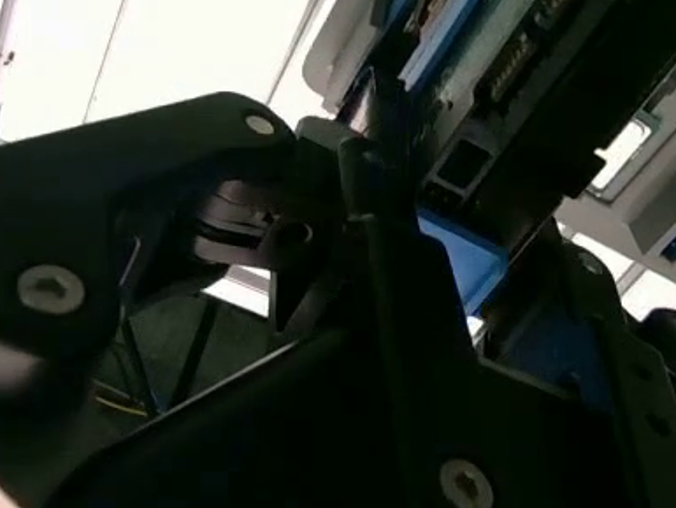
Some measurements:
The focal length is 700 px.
| closer: pixel (194, 25) or pixel (209, 350) | Pixel (194, 25). |
| farther one between pixel (137, 194) and pixel (34, 378) | Pixel (137, 194). |
| pixel (453, 364) depth (from camera) | 79 millimetres. |
| distance camera to pixel (624, 412) | 85 millimetres. |
| pixel (194, 25) to pixel (624, 412) dist | 224 millimetres. |
| sensor-to-pixel (25, 78) distance | 282 millimetres. |
| Euclidean distance pixel (453, 364) to pixel (34, 378) | 42 millimetres. |
| Distance (pixel (137, 194), pixel (209, 350)) | 1449 millimetres. |
